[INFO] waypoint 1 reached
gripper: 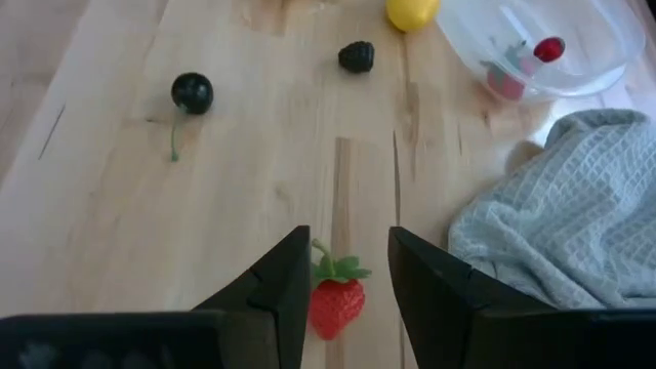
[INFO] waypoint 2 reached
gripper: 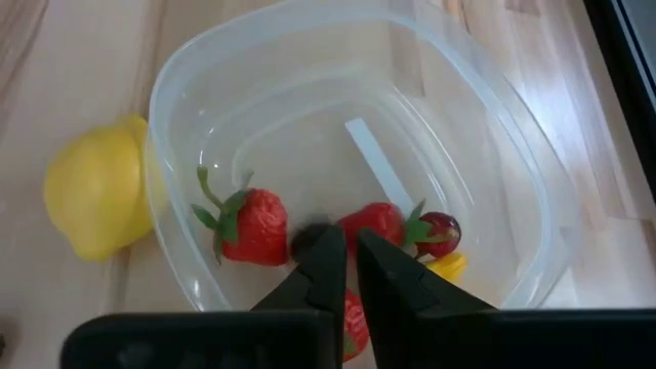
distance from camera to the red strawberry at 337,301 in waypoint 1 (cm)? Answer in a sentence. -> In camera coordinates, the red strawberry at 337,301 in waypoint 1 has a depth of 16.3 cm.
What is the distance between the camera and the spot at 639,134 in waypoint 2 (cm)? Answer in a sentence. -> From the lens, the spot at 639,134 in waypoint 2 is about 25.9 cm away.
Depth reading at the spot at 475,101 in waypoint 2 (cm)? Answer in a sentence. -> The scene depth at the spot at 475,101 in waypoint 2 is 22.5 cm.
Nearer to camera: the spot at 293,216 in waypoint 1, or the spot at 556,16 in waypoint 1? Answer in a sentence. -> Between the spot at 556,16 in waypoint 1 and the spot at 293,216 in waypoint 1, the nearer to the camera turns out to be the spot at 293,216 in waypoint 1.
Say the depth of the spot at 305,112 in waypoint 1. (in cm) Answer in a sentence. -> Measured from the camera, the spot at 305,112 in waypoint 1 is 23.4 cm away.
